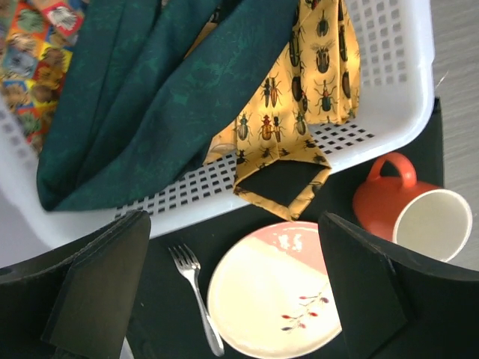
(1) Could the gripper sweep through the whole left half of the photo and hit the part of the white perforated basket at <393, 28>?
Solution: No
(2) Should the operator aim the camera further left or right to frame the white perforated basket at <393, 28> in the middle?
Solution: Right
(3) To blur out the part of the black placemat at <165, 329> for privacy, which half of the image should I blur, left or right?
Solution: Left
